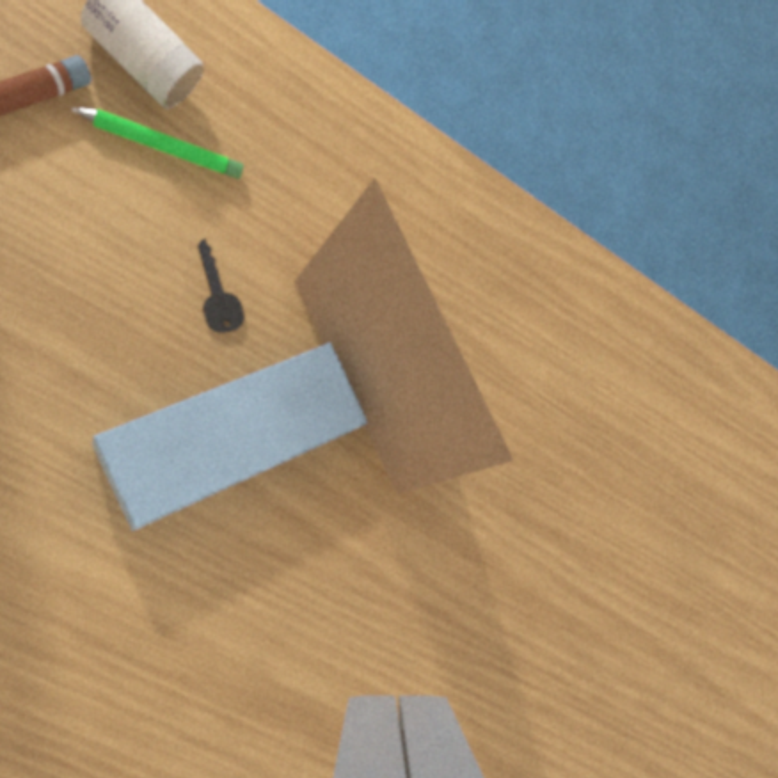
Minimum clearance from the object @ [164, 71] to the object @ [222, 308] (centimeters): 7.7
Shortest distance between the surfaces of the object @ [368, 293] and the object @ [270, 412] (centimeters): 0.6
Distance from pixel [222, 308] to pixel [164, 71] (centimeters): 13.0
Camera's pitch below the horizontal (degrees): 63
